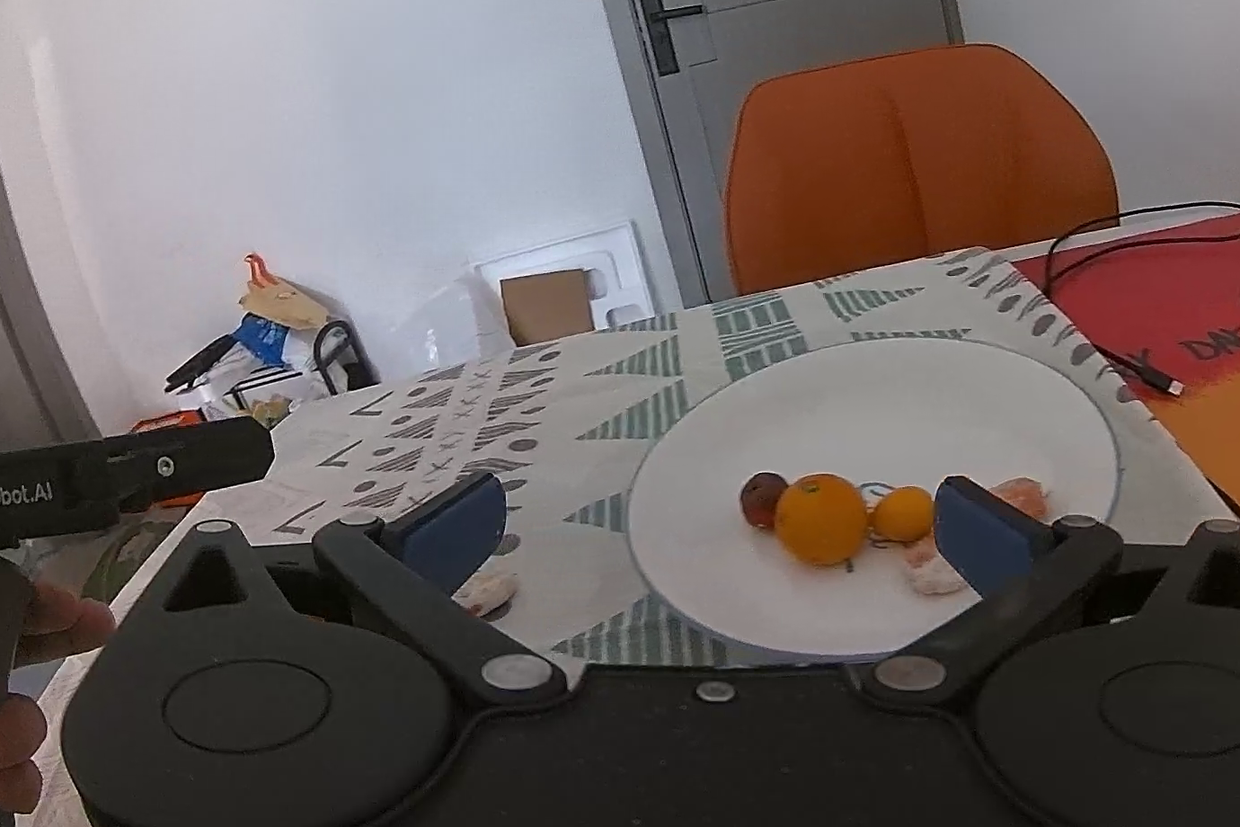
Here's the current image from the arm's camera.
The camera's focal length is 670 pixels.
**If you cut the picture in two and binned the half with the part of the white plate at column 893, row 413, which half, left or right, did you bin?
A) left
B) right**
B) right

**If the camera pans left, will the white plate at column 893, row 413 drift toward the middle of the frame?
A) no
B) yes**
A) no

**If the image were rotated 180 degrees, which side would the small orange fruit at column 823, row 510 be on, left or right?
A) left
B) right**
A) left

